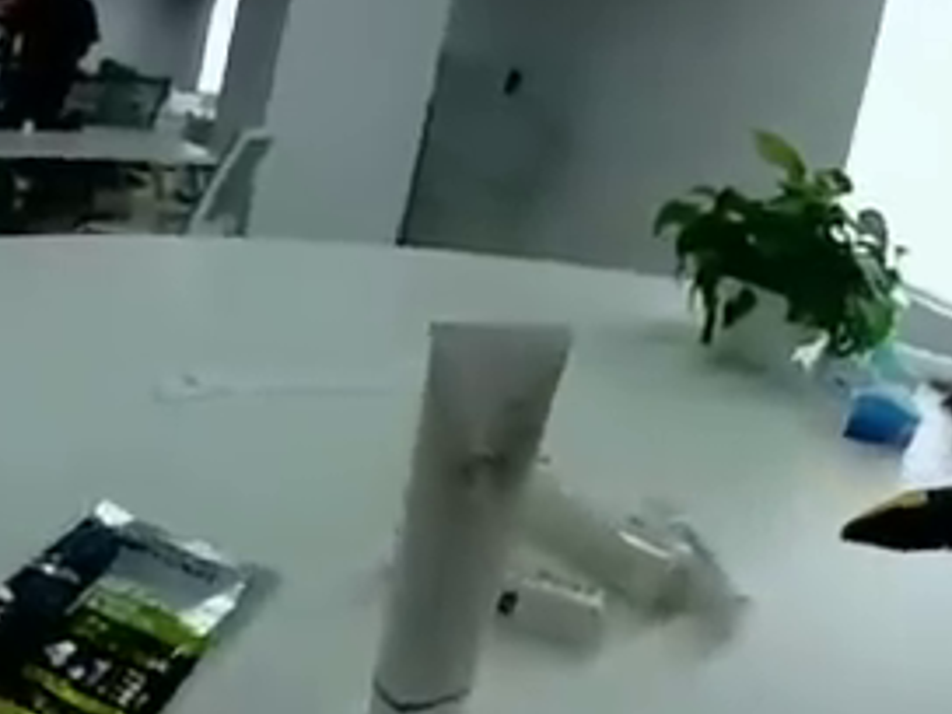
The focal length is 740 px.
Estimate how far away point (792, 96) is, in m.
2.380
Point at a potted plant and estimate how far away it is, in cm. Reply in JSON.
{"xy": [785, 271], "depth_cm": 98.2}
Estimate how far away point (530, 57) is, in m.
3.366
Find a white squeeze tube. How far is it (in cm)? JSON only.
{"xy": [491, 379], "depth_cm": 23.2}
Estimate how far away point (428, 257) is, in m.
1.267
